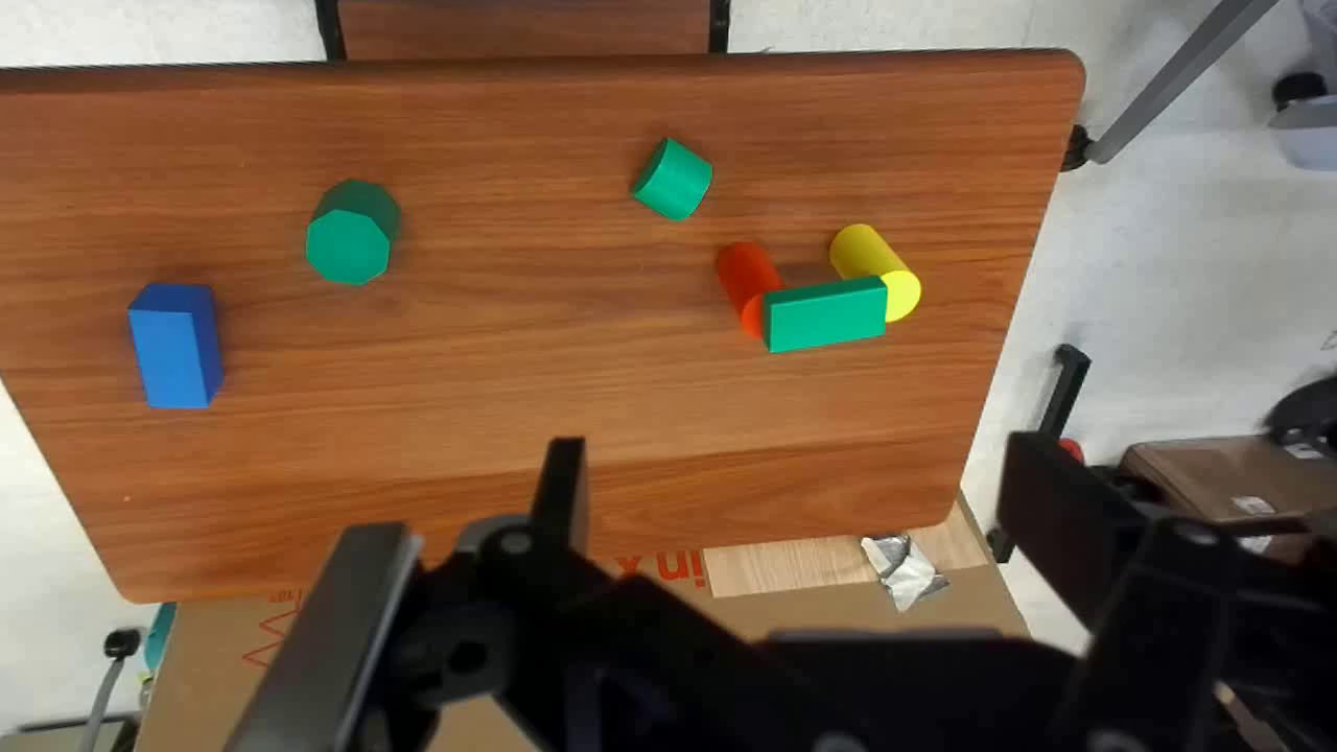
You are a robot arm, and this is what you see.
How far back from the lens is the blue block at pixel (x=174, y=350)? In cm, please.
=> ~38.7 centimeters.
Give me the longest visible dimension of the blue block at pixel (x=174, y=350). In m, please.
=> ~0.066 meters.
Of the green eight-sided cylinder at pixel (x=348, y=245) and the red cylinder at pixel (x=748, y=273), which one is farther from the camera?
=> The red cylinder.
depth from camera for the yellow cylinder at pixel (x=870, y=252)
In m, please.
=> ~0.427 meters.
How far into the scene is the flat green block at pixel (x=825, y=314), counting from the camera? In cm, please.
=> ~38.8 centimeters.
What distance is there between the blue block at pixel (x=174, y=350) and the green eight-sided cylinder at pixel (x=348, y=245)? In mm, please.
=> ~111 millimeters.
